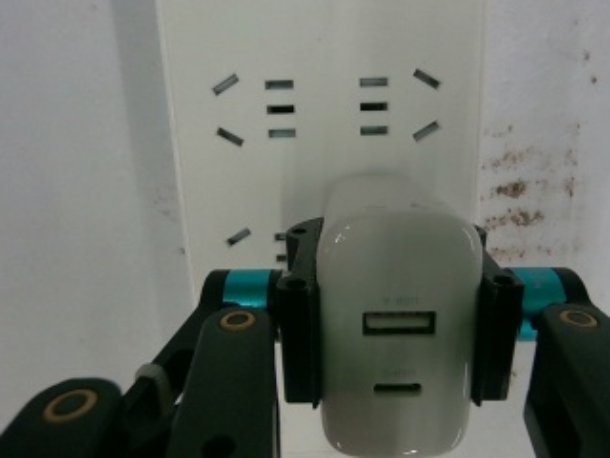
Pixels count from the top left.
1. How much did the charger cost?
The photo can't show what the charger cost.
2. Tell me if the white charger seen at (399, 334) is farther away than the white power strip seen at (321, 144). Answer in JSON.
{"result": false}
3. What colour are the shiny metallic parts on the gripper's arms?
Teal blue
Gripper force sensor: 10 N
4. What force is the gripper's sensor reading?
The gripper force sensor reads 10 N.
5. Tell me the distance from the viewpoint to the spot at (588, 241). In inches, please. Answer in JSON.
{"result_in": 5.7}
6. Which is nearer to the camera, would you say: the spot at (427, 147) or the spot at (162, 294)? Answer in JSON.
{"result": "spot at (427, 147)"}
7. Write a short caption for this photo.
Gripper holding a charger at a socket panel
